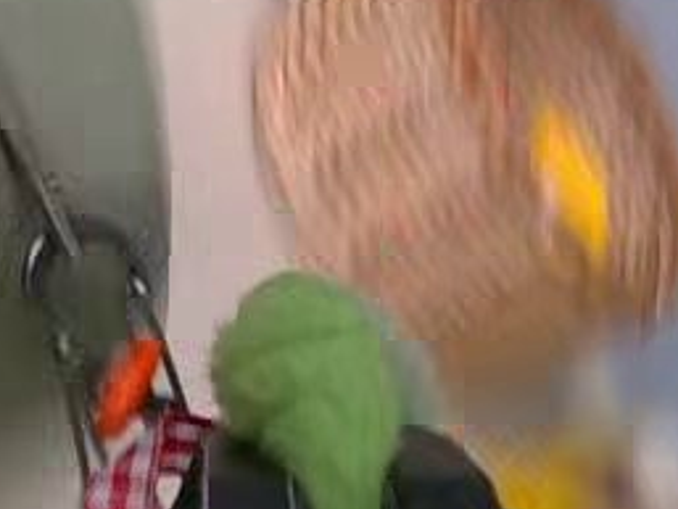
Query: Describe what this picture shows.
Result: A blurry close-up shows a rounded green object between dark shapes at the bottom, with a dark metal ring, a small orange item and red-and-white checked material to the left, and a large brown streaky shape with a yellow patch behind.
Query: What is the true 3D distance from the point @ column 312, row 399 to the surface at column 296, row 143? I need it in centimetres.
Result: 29.7cm
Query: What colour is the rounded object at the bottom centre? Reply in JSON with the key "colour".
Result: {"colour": "green"}
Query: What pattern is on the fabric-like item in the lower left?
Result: red and white checks
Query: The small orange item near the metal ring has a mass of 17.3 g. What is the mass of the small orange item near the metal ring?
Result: 17.3 g
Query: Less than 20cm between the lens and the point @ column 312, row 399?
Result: yes
